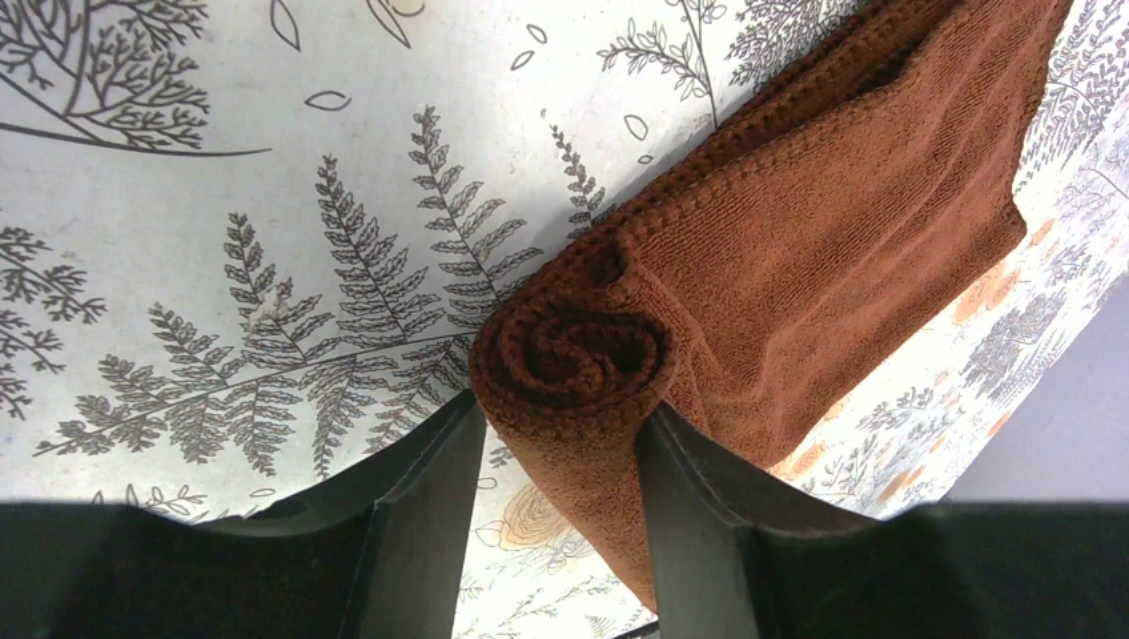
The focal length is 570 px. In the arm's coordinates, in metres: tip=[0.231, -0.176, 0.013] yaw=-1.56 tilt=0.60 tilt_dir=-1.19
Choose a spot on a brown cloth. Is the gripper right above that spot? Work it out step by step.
Brown cloth: pixel (727, 305)
Going straight down, the gripper lands at: (557, 400)
Error right in the picture ~ 0.057 m
Error up in the picture ~ 0.009 m
Picture right, in the arm's axes = (cos(yaw), sin(yaw)) = (cos(-1.56), sin(-1.56)) = (0.011, -1.000)
Picture up, in the arm's axes = (-sin(yaw), cos(yaw)) = (1.000, 0.011)
Move = error right * picture right + error up * picture up = 0.057 * (0.011, -1.000) + 0.009 * (1.000, 0.011) = (0.010, -0.057) m
Goal = tip + move = (0.231, -0.176) + (0.010, -0.057) = (0.241, -0.233) m
Length of the move = sqrt(0.010**2 + (-0.057)**2) = 0.058 m
Lined up (within 0.02 m)? 0.058 >= 0.02, so no
